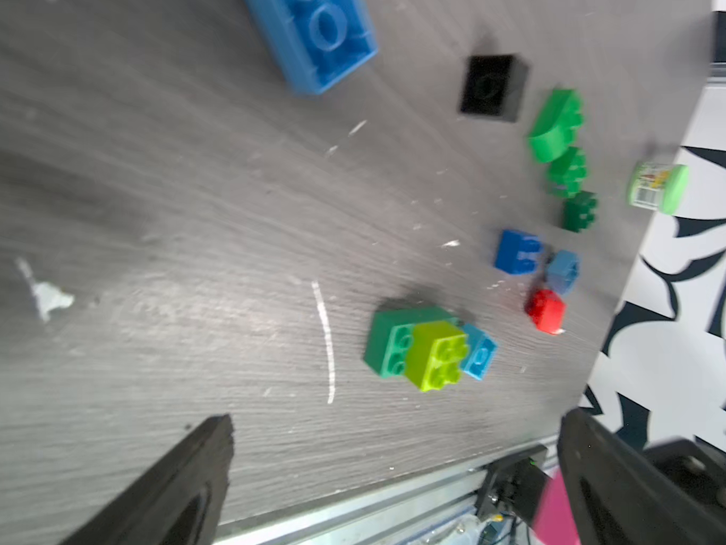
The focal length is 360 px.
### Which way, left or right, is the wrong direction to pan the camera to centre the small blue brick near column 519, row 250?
Left

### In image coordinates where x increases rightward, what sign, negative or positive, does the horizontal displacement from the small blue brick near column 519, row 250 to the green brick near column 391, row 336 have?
Negative

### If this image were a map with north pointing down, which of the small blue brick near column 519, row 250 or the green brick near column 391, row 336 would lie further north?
The green brick

